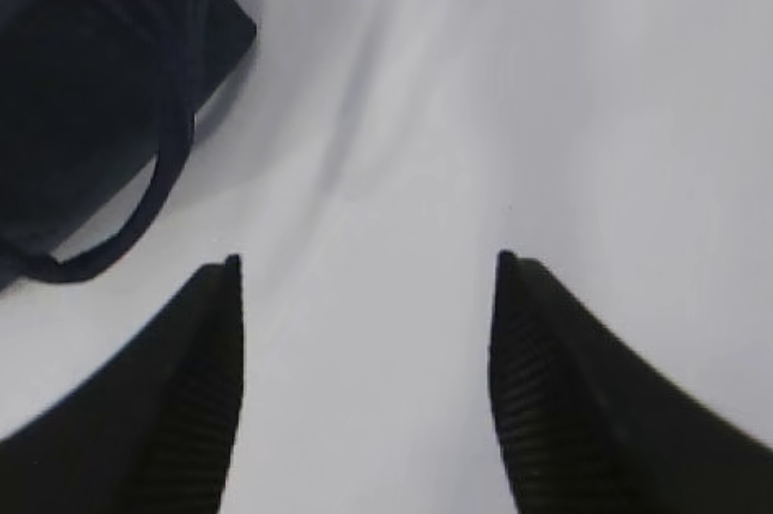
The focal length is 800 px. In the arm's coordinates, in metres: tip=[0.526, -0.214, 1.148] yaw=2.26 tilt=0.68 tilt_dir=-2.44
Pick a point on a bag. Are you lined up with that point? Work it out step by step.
Bag: at (46, 22)
Spot straight below the gripper: (358, 346)
Gap right in the image ≈ -0.129 m
Gap up in the image ≈ 0.132 m
Image right, in the arm's axes = (cos(yaw), sin(yaw)) = (cos(2.26), sin(2.26)) = (-0.636, 0.772)
Image up, in the arm's axes = (-sin(yaw), cos(yaw)) = (-0.772, -0.636)
Move = gap right · image right + gap up · image up = -0.129 · (-0.636, 0.772) + 0.132 · (-0.772, -0.636) = (-0.020, -0.184) m
New position = tip + move = (0.526, -0.214) + (-0.020, -0.184) = (0.506, -0.398) m
Length of the move = √((-0.020)² + (-0.184)²) = 0.185 m
Lined up (within 0.02 m)? 0.185 ≥ 0.02, so no
